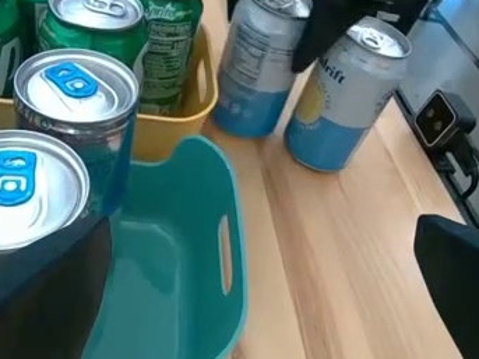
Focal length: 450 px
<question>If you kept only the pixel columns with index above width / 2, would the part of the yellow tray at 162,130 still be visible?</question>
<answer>no</answer>
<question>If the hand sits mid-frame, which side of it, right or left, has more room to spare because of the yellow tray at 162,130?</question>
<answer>right</answer>
